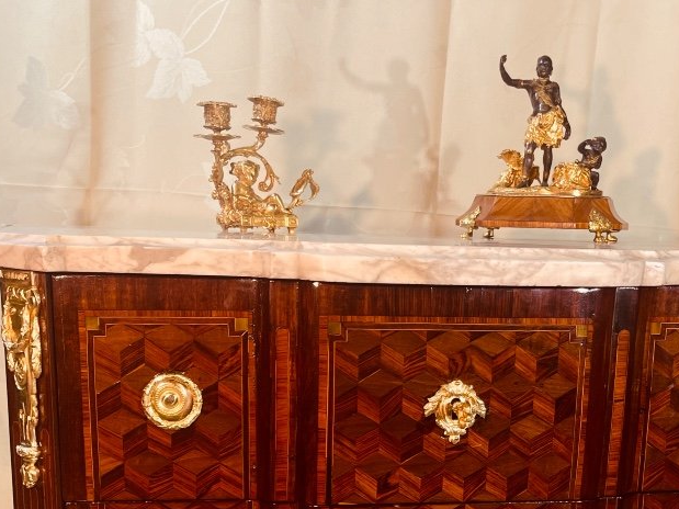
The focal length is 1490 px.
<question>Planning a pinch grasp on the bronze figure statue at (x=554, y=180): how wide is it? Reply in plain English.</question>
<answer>About 0.16m, judging by the image.</answer>
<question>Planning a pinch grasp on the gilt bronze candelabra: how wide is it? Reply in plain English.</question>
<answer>About 0.12m, judging by the image.</answer>
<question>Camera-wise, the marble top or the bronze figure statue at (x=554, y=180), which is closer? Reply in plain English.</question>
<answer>The marble top is the nearer one.</answer>
